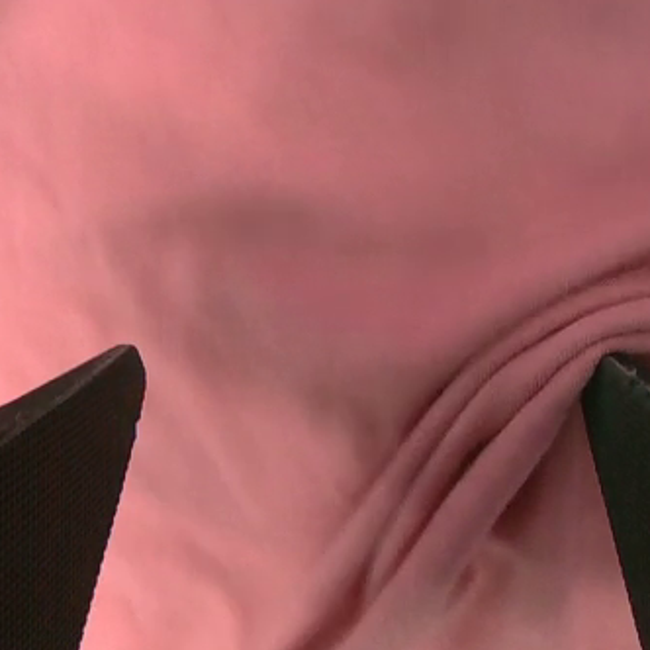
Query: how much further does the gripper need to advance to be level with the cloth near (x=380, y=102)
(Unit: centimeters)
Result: 4 centimeters
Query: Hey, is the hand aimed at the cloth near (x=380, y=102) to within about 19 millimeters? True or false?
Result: false
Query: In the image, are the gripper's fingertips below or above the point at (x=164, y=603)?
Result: above
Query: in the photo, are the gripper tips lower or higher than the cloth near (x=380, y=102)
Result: lower
